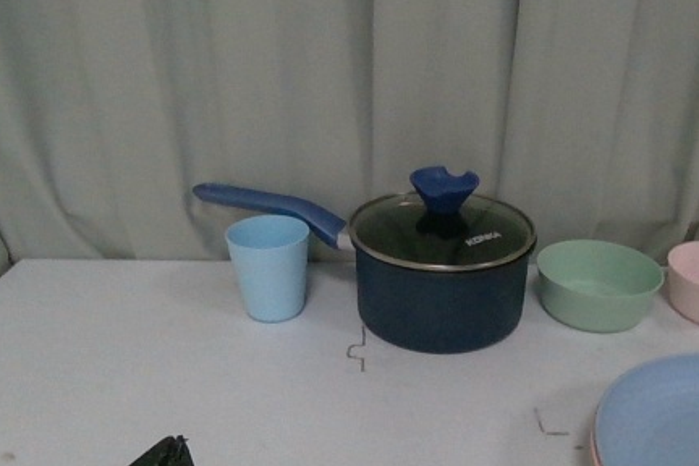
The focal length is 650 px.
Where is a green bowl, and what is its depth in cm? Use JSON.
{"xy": [612, 272], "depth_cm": 65.8}
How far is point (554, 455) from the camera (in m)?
0.462
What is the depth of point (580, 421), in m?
0.494
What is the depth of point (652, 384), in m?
0.496
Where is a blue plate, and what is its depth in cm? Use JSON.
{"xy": [669, 415], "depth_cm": 48.6}
